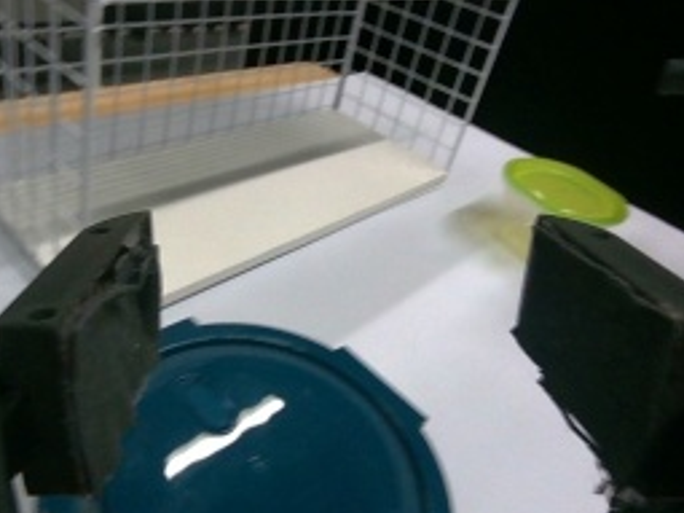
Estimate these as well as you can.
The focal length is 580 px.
depth offset pixel (317, 154) relative to pixel (347, 452) (centimetres): 32.3
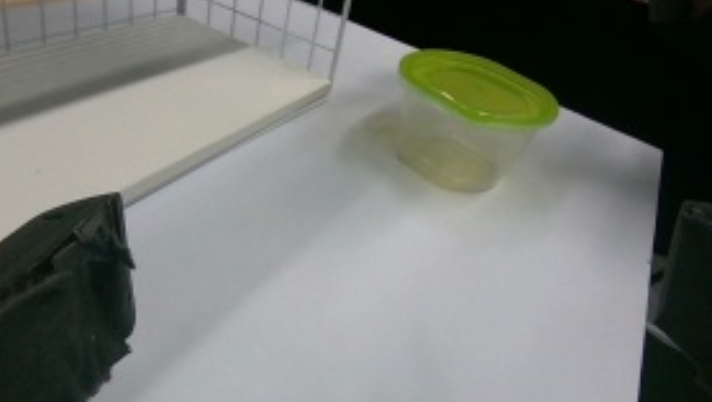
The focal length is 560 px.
depth offset pixel (98, 19) relative to pixel (508, 131) (centimetres): 10.5
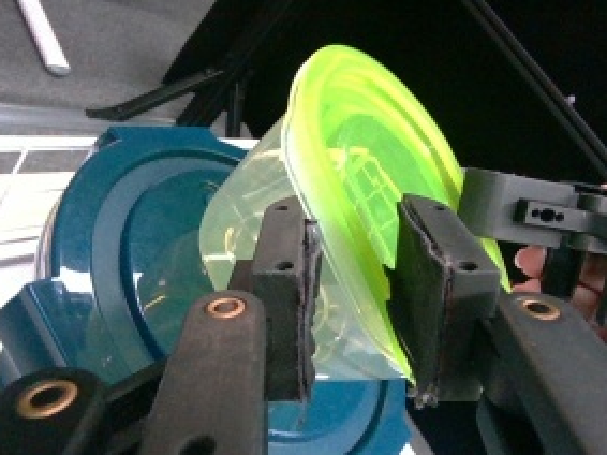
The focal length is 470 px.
depth offset pixel (470, 185) relative to pixel (494, 380) (centimetres): 9.9
